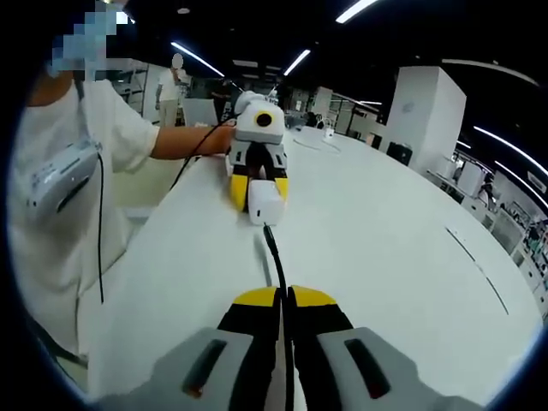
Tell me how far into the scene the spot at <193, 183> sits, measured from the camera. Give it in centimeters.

25.7 cm from the camera.

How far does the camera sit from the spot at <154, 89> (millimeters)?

Depth: 3113 mm.

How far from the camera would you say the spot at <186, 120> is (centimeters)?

I'd estimate 105.6 cm.

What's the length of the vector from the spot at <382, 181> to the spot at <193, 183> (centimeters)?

About 50.8 cm apart.

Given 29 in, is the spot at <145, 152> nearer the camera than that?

Yes.

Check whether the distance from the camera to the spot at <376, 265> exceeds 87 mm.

Yes.

